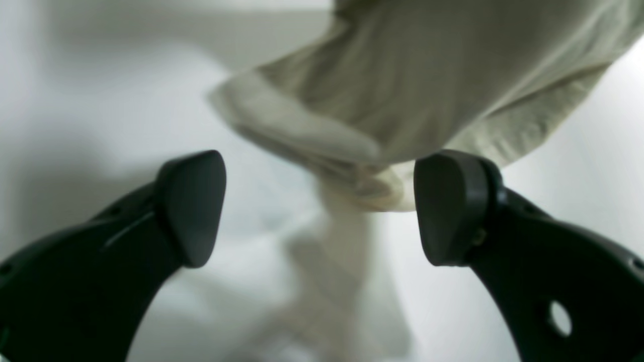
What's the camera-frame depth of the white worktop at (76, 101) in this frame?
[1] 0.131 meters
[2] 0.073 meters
[1] 0.131 meters
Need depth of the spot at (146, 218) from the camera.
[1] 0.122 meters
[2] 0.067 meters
[2] 0.067 meters
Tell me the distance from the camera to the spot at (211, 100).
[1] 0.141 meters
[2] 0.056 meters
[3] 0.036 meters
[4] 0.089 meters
[1] 0.141 meters
